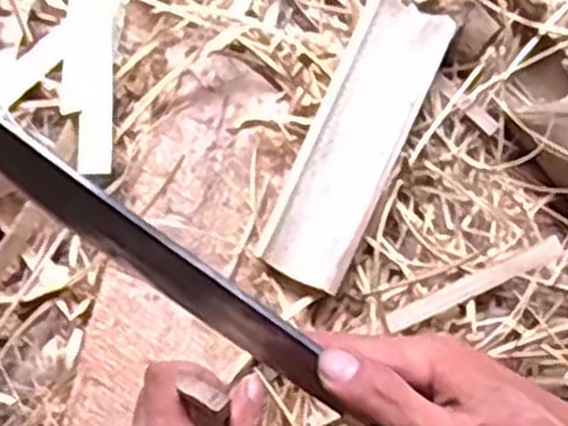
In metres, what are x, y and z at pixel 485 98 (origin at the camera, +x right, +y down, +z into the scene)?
(0.160, -0.090, 0.685)

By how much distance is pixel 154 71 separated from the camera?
0.74 m

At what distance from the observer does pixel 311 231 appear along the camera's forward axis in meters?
0.62

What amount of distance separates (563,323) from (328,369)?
13.55 inches

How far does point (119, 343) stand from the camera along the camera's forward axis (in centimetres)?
62.8

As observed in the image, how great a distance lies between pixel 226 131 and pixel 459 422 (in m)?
0.39

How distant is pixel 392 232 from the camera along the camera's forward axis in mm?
657

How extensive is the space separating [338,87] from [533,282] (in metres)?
0.21

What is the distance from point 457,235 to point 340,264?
100 millimetres

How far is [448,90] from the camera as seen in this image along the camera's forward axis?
0.69 metres

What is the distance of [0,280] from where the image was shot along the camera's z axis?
2.243 ft

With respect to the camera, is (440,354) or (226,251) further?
(226,251)

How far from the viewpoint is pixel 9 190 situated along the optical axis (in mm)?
692

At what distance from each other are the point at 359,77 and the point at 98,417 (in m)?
0.31

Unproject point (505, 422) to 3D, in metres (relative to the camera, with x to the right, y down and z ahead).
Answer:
(0.086, 0.081, 0.329)

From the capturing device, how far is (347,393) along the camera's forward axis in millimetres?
341

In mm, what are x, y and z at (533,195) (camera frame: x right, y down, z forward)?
(198, -13, 679)

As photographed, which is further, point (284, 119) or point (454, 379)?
point (284, 119)

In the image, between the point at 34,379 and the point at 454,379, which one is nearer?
the point at 454,379

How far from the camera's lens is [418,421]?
32.9 cm

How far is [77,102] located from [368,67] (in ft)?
0.74
